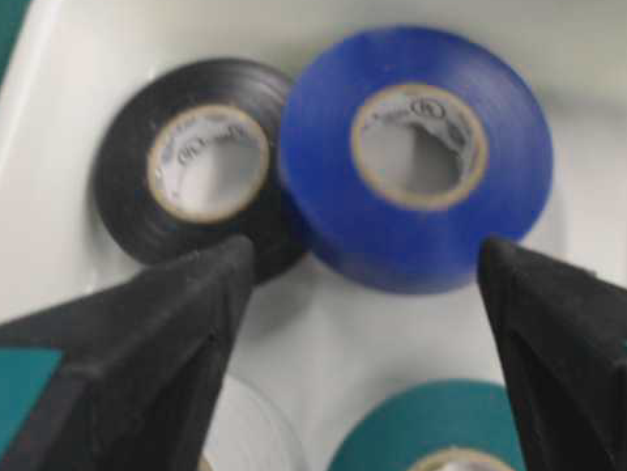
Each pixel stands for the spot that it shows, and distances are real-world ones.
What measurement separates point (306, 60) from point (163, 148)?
0.053 metres

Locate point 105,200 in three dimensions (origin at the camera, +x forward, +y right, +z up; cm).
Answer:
(24.0, -6.0, 1.0)

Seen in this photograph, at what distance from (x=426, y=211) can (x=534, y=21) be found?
0.205ft

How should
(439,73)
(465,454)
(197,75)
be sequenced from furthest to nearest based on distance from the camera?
(197,75), (439,73), (465,454)

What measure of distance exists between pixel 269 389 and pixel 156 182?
67mm

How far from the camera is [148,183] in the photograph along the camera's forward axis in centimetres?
23.9

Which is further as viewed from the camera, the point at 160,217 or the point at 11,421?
the point at 160,217

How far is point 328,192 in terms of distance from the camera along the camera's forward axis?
0.693ft

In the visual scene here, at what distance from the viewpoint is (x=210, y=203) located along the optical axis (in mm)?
249

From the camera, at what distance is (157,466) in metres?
0.134

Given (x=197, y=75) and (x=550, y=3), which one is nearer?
(x=550, y=3)

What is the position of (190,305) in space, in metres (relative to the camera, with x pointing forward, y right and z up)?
(0.135, -0.020, -0.011)

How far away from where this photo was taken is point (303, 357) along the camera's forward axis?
235 mm

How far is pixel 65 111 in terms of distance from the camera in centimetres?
24.4

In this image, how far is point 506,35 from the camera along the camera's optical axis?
23.1 centimetres

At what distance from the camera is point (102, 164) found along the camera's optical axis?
0.243m

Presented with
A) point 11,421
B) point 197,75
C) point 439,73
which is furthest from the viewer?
point 197,75

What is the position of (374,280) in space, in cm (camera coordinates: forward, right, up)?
(21.7, 1.6, -1.2)

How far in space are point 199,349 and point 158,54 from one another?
5.66 inches

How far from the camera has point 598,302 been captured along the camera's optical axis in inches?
4.58

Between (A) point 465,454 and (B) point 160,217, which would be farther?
(B) point 160,217

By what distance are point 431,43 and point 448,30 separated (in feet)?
0.039

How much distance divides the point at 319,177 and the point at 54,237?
0.283 ft
